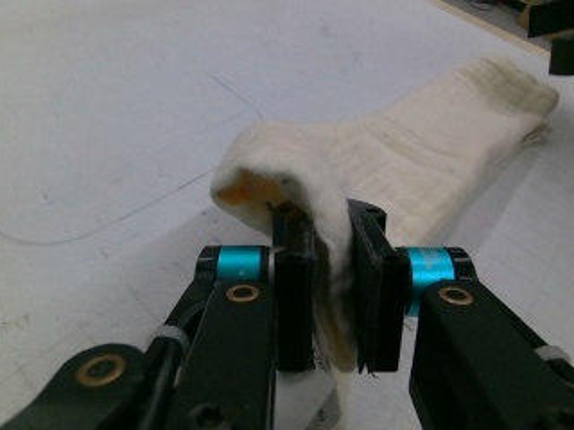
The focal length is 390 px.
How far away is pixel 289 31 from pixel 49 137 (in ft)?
0.683

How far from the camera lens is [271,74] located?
0.266 m

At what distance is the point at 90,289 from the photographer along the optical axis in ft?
0.464

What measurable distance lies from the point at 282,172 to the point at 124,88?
0.170 m

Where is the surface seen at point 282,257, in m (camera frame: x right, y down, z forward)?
(-0.001, 0.009, 0.079)

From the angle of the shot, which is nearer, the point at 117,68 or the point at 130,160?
the point at 130,160

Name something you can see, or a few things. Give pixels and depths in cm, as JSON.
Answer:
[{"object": "towel", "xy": [408, 153], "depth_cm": 21.0}]

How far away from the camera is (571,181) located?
0.830ft

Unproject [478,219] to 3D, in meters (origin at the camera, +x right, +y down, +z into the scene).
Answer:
(0.103, 0.002, 0.209)

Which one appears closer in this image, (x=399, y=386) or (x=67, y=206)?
(x=399, y=386)

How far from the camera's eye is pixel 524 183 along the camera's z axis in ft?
0.790

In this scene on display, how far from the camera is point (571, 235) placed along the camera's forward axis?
0.216m

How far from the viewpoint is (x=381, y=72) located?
0.300 m

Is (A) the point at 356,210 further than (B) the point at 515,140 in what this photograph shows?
No

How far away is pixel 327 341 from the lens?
92 millimetres

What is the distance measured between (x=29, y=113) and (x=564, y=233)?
0.293 metres

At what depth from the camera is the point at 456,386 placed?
58mm

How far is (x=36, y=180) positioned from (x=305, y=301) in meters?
0.149
